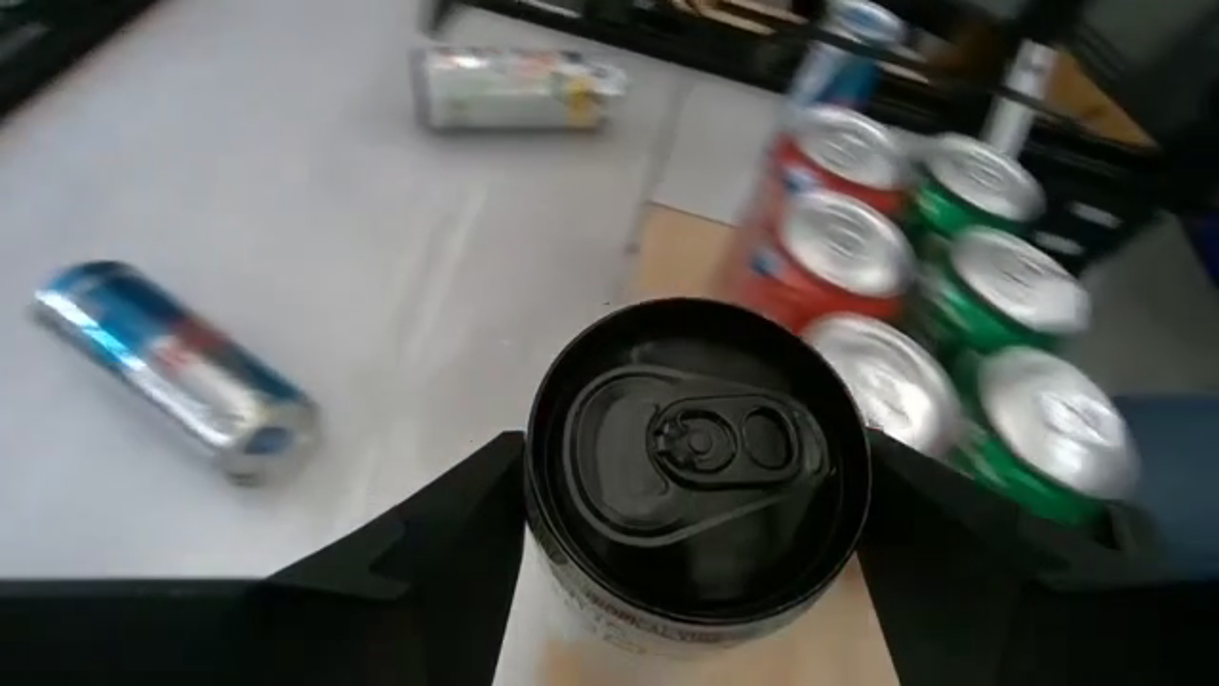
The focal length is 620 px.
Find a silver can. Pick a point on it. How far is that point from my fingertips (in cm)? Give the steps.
Where the fingertips would meet: pixel (672, 457), depth ≈ 11.0 cm
Silver can: pixel (896, 378), depth ≈ 21.5 cm
Forward = object depth - fingertip depth = 21.5 - 11.0 = 10.5 cm
Right of the fingertips ≈ 8.8 cm
Down from the fingertips ≈ -0.9 cm
Straight-line distance = √(forward² + right² + down²) = √(10.5² + 8.8² + (-0.9)²) = 13.7 cm
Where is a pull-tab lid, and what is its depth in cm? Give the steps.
Pixel: (696, 446)
Opposite edges: (568, 487), (791, 398)
Apparent size = √((791 - 568)² + (487 - 398)²) = 240 px
Actual size ≈ 3.8 cm
Distance = focal length × actual size / apparent size = 620 × 3.8 / 240 = 9.8 cm
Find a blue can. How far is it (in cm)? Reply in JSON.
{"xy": [835, 75], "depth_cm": 45.7}
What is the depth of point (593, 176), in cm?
49.6
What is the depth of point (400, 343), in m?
0.38
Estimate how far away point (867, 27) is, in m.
0.44
